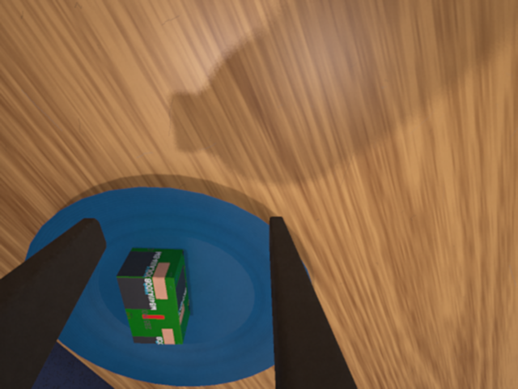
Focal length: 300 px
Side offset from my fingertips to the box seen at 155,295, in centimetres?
5.1 cm to the left
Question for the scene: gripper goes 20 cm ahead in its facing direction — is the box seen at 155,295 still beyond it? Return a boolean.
False
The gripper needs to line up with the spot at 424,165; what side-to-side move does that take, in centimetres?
14.6 cm to the right
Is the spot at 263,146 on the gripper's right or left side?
Right
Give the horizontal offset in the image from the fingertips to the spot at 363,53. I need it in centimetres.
9.0 cm to the right
